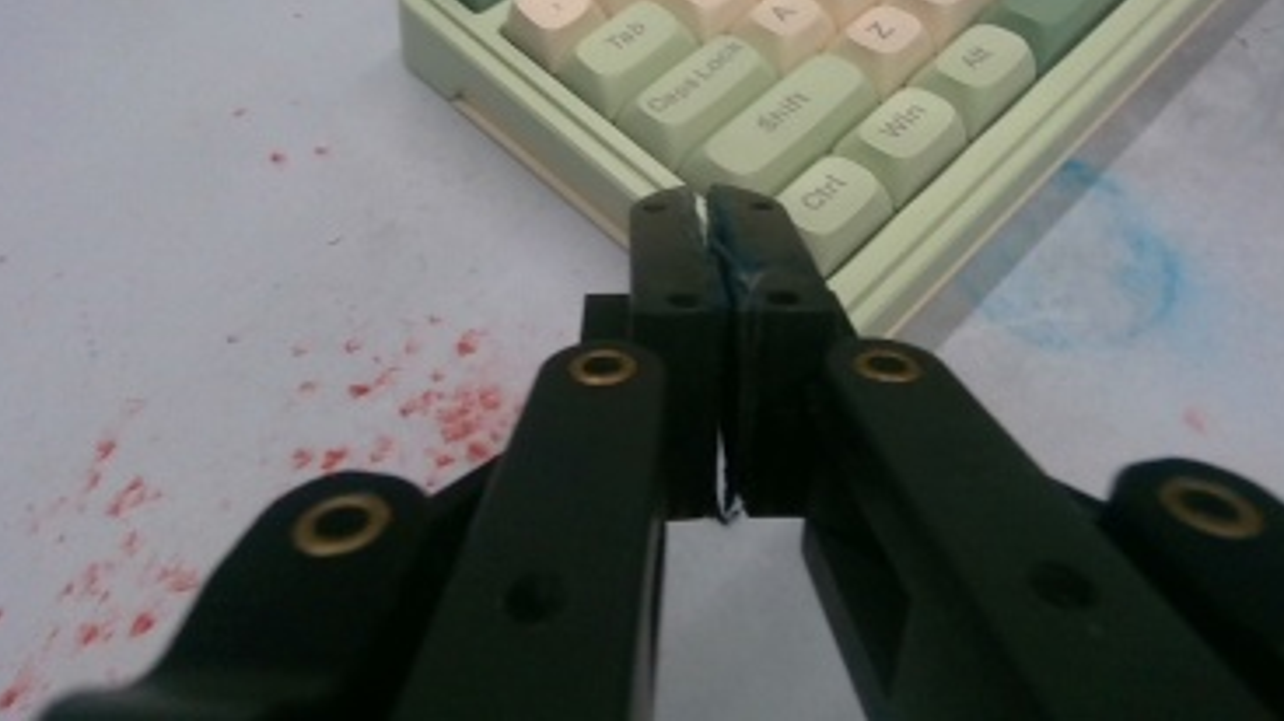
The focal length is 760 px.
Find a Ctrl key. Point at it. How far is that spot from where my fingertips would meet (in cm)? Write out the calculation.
Where the fingertips would meet: at (695, 269), depth: about 10.8 cm
Ctrl key: at (834, 201), depth: about 13.8 cm
Forward = object depth - fingertip depth = 13.8 - 10.8 = 3.0 cm
Right of the fingertips: about 2.7 cm
Down from the fingertips: about -1.4 cm
Distance = sqrt(forward^2 + right^2 + down^2) = sqrt(3.0^2 + 2.7^2 + (-1.4)^2) = 4.3 cm
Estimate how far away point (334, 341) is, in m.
0.169
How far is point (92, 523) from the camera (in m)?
0.152
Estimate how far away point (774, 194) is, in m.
0.146
